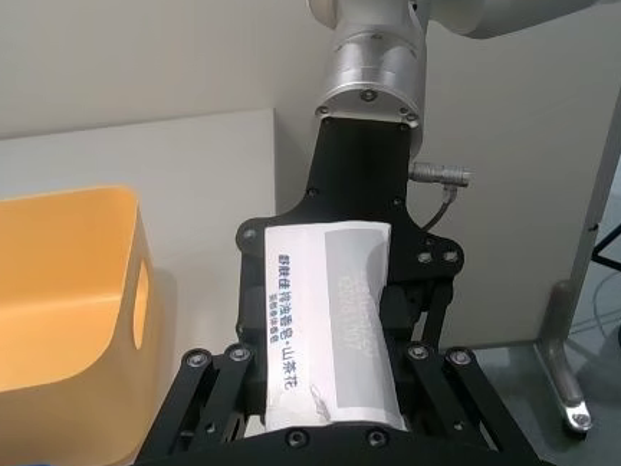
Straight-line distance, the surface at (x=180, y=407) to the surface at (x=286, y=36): 76.4 centimeters.
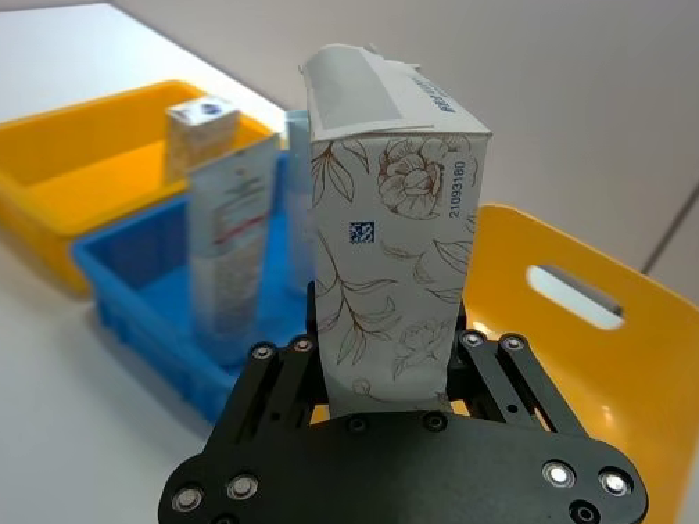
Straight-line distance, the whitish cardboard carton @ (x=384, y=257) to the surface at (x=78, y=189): 52.3 centimeters.
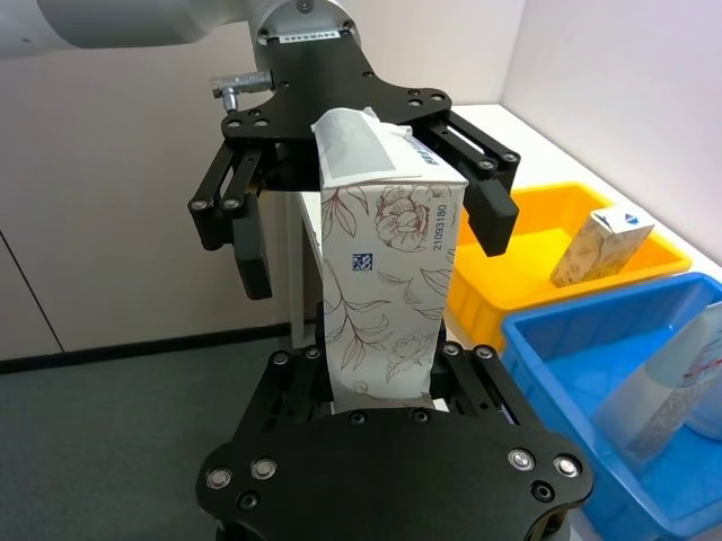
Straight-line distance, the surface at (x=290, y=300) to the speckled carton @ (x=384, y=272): 112.8 centimeters.
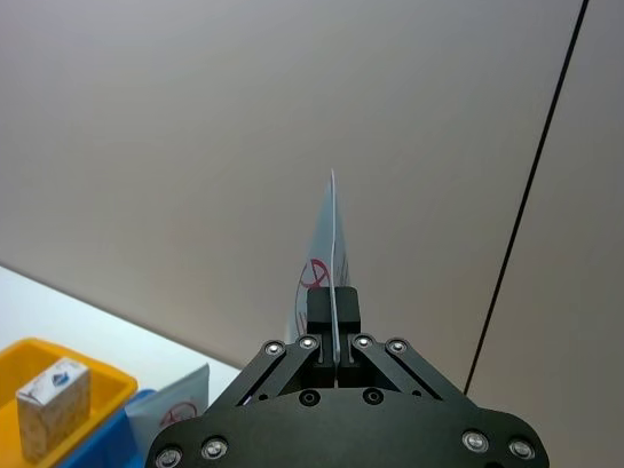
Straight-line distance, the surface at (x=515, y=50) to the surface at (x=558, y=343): 26.0 centimeters.
